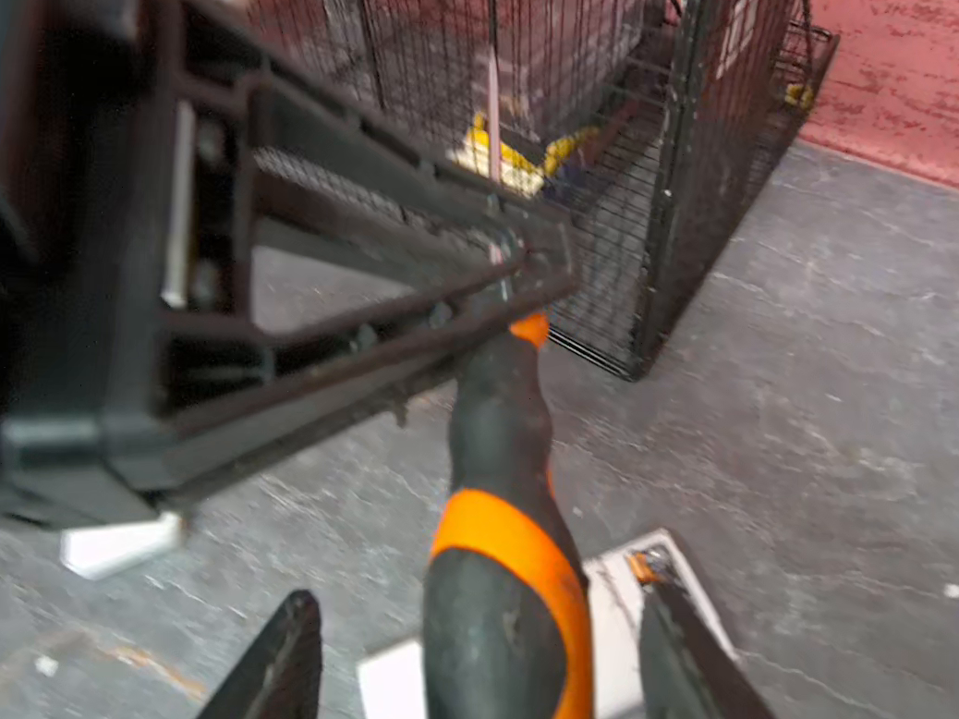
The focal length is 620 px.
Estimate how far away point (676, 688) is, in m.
0.07
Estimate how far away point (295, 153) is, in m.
0.11
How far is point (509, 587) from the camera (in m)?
0.09
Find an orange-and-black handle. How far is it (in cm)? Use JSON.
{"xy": [507, 652], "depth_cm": 8.2}
